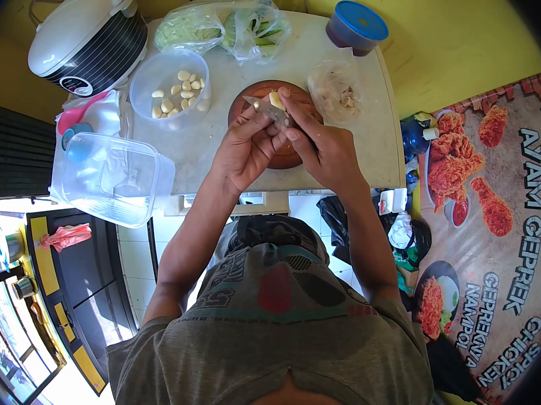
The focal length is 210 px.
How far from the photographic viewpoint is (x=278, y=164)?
0.412 meters

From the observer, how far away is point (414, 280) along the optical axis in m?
1.279

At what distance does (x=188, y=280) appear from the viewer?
0.311 metres

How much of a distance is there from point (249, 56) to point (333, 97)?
0.198 m

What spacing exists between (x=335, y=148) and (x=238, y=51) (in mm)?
271

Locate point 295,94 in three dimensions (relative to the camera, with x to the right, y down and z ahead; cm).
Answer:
(5.4, -22.1, 38.1)

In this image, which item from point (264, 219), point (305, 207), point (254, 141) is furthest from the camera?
point (305, 207)

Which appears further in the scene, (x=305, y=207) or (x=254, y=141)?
(x=305, y=207)

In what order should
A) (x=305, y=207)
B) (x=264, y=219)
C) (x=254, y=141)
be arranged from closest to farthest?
1. (x=254, y=141)
2. (x=264, y=219)
3. (x=305, y=207)

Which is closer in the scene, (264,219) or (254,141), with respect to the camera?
(254,141)

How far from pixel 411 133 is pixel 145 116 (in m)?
1.562

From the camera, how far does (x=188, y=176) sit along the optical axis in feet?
1.286

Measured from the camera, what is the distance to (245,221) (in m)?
0.465

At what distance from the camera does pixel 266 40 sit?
36.4 cm

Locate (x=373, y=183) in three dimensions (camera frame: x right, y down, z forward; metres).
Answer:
(0.246, -0.044, 0.451)

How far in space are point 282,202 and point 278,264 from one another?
0.573ft

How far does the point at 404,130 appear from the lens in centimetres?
120.0

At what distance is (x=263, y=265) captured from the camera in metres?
0.307

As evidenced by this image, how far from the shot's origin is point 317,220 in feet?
4.491

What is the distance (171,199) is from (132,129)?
0.607ft

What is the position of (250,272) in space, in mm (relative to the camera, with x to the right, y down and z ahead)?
(-29, 102, 288)

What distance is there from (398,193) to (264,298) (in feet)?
4.772

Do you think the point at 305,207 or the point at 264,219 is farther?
the point at 305,207
